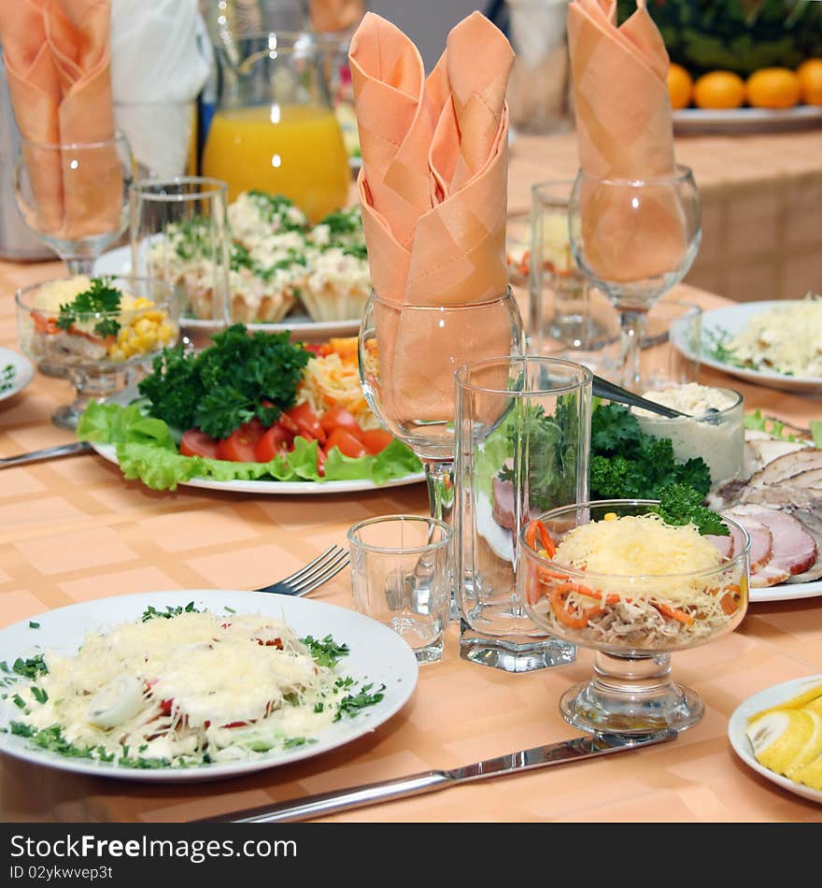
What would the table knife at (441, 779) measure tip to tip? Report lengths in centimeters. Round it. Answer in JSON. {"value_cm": 20}
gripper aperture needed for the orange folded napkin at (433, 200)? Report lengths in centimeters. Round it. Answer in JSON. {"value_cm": 7}
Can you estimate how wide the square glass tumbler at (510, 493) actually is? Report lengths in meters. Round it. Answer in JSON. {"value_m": 0.06}
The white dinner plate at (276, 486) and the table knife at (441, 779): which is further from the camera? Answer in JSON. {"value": "white dinner plate"}
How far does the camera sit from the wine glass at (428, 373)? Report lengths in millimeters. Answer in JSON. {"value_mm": 978}
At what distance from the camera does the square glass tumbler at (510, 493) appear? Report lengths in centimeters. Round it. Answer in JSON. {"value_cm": 95}
